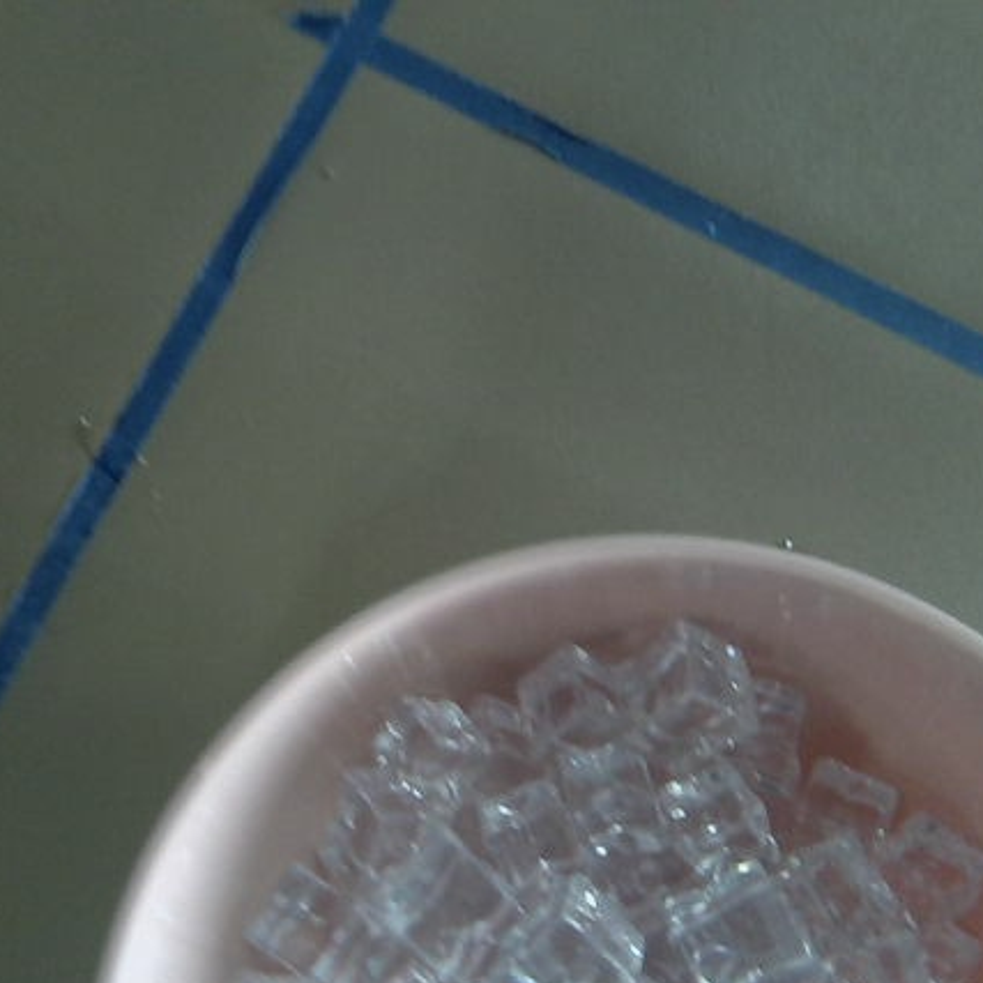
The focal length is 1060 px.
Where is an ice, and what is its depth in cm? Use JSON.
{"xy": [935, 869], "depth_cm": 23.0}
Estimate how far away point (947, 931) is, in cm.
23.0
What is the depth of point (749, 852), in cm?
23.5
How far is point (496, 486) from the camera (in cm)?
29.3
